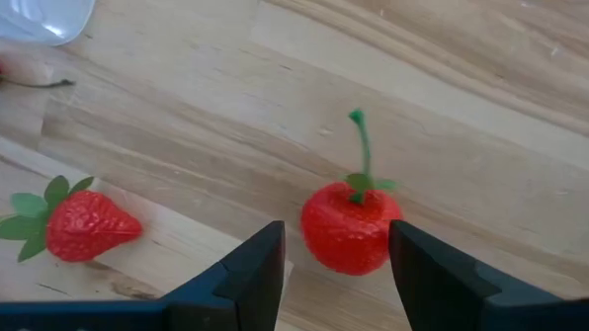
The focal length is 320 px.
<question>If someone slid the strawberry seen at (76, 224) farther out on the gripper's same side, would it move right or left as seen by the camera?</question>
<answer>Left</answer>
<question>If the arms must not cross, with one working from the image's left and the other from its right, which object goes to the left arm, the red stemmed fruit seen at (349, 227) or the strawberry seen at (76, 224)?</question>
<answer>The strawberry</answer>
